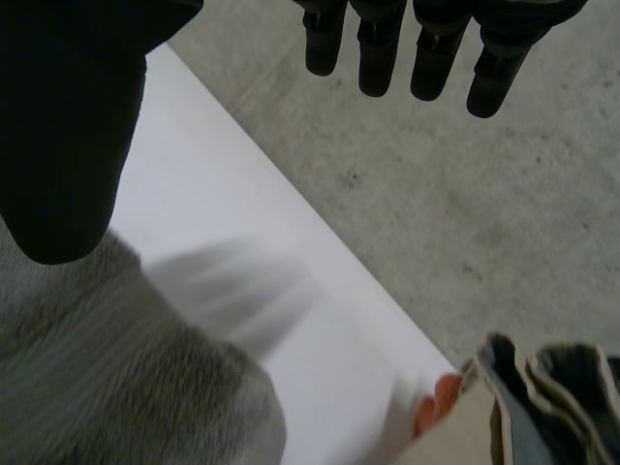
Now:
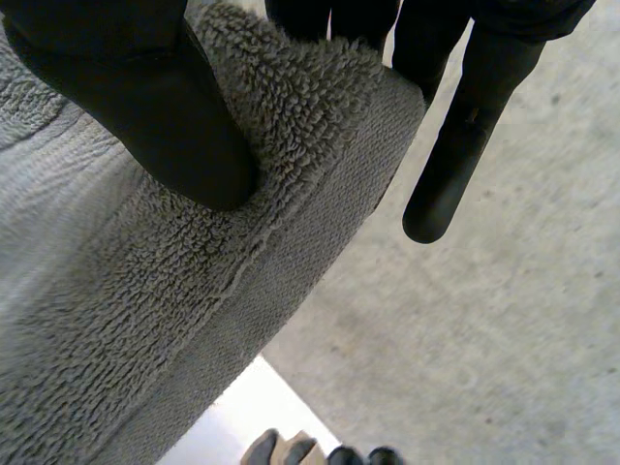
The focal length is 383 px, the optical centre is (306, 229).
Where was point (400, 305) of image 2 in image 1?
[565, 216]
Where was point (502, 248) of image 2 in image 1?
out of view
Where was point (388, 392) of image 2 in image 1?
[534, 323]
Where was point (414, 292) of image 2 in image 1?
[587, 199]
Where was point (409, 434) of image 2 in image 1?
hidden
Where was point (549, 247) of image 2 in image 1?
out of view
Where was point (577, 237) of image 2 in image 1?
out of view
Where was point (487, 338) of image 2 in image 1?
out of view
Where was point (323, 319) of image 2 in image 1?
[457, 232]
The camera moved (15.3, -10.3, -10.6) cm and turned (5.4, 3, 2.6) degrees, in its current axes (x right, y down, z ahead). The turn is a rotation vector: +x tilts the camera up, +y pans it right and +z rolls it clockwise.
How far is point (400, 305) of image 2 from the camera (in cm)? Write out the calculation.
In image 1: (565, 216)
Lens distortion: small
Corrected for the turn = (565, 216) rotated by (-5.4, -3, -2.6) degrees = (537, 241)
Shift in x = 537 - 400 = 137 px
Pixels from centre = 537 - 306 = 231 px
Depth = (focal length * move right - pixels from centre * move ahead) / shift = (383 * 15.3 - 231 * (-10.6)) / 137 = (5859.9 - (-2448.6)) / 137 = 8308.5 / 137 = 60.6 cm
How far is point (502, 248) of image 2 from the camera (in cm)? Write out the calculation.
In image 1: out of view, so can't triangulate
Depth ~ 54.3 cm
